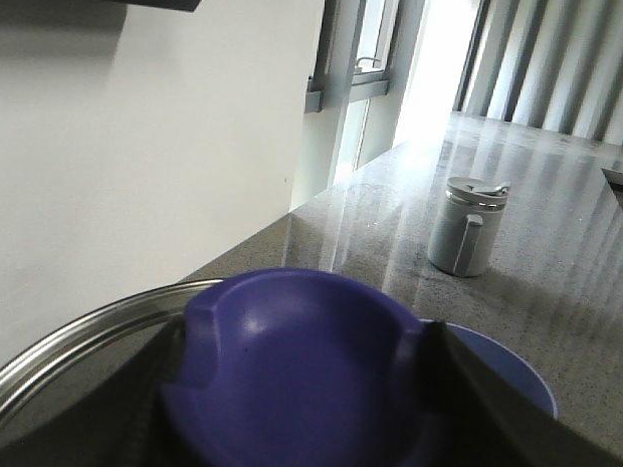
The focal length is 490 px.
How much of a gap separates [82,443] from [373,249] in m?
0.681

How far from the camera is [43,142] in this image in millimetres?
349

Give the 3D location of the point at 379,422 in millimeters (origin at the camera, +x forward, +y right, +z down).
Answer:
(104, 14, 39)

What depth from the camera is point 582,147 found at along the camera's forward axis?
6.223 feet

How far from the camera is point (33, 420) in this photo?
0.072 meters

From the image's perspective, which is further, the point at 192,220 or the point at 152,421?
the point at 192,220

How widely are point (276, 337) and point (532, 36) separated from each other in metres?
2.405

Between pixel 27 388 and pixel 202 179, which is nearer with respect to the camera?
pixel 27 388

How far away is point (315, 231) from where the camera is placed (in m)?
0.766

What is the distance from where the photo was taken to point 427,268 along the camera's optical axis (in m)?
0.716

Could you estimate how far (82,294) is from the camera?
17.06 inches

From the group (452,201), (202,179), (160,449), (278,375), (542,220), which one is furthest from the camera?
(542,220)

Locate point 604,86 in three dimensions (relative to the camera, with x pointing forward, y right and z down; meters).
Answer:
(2.083, 1.229, -0.617)

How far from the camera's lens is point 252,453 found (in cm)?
9.4

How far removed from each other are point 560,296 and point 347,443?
2.284 feet

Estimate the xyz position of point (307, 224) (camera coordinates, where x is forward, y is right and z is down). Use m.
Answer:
(0.785, -0.006, -0.014)

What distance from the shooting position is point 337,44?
1.520 metres

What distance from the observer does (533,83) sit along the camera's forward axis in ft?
7.182

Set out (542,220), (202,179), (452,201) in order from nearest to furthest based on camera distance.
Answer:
(202,179), (452,201), (542,220)

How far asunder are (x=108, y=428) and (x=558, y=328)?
2.115 ft

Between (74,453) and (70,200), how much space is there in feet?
1.161

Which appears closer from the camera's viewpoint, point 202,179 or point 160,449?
point 160,449
